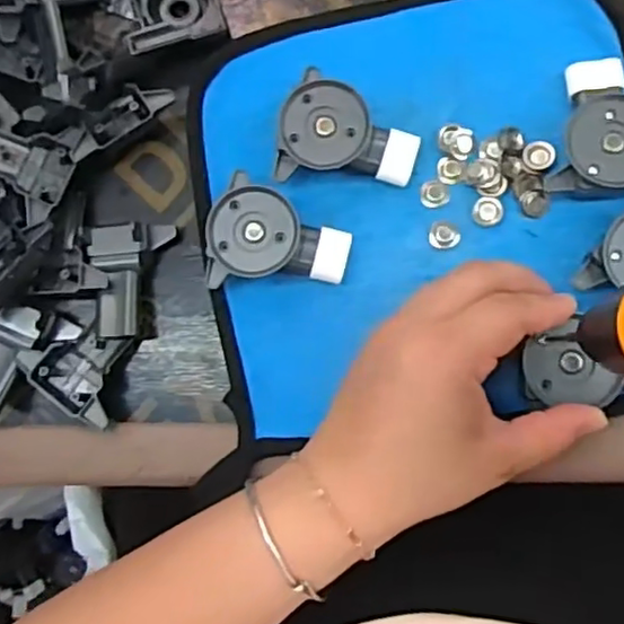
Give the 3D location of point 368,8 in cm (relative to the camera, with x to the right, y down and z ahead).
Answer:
(2.9, -15.6, 36.3)

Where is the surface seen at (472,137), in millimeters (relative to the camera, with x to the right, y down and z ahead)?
(78, -85, 347)

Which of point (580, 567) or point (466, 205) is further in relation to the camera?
point (580, 567)

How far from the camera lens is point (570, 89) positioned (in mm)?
341

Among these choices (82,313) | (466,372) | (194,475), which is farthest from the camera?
(82,313)

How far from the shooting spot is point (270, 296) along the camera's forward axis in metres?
0.349

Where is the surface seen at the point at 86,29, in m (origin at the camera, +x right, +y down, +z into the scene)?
(-0.116, -0.145, 0.360)

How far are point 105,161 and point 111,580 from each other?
200mm

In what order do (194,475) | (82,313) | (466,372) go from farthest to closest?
(82,313) → (194,475) → (466,372)

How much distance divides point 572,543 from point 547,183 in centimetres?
19.2

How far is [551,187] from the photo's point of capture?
0.340 metres

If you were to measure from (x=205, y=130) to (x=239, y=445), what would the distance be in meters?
0.158

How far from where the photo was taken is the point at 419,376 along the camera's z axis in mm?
271

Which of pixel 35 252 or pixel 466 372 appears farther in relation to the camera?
pixel 35 252

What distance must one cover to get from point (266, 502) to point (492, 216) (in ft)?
0.564

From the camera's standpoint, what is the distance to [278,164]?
1.119 feet

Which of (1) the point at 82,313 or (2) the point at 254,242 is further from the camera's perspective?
(1) the point at 82,313

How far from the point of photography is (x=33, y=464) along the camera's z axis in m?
0.350

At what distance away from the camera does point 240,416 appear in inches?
13.37

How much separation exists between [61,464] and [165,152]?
0.166 m

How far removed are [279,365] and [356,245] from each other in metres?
0.069

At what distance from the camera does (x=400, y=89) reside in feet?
1.146

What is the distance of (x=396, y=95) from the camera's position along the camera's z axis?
0.348 metres
